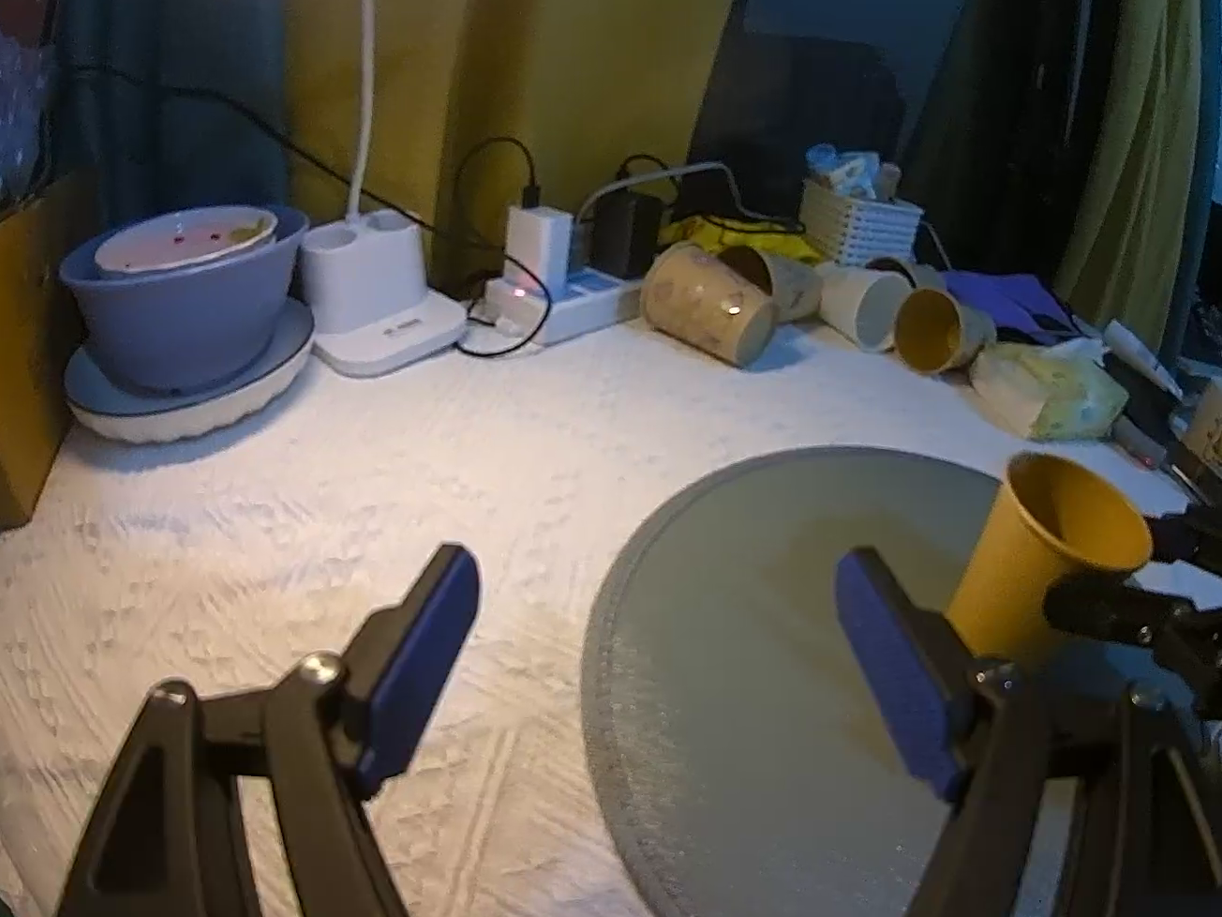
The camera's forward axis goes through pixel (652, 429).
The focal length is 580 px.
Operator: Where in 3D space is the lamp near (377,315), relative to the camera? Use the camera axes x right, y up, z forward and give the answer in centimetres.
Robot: (-18.7, 6.5, 35.3)
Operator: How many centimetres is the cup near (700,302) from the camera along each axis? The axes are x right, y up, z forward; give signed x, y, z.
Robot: (3.3, 7.6, 39.5)
